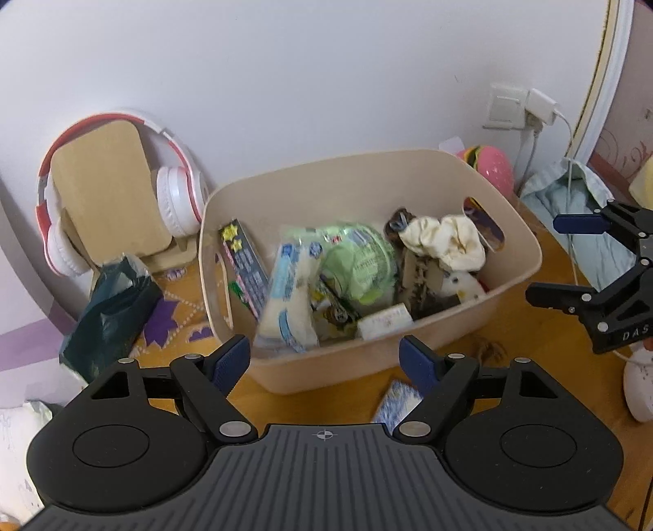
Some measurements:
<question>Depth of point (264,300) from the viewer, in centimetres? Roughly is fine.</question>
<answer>25 cm</answer>
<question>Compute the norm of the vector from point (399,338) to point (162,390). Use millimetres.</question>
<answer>158 mm</answer>
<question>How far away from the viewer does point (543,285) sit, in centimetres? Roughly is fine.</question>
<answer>17 cm</answer>
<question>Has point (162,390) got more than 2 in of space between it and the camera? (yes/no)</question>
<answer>yes</answer>
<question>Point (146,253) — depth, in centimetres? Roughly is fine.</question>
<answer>36 cm</answer>
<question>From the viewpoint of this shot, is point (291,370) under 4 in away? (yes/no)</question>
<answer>no</answer>
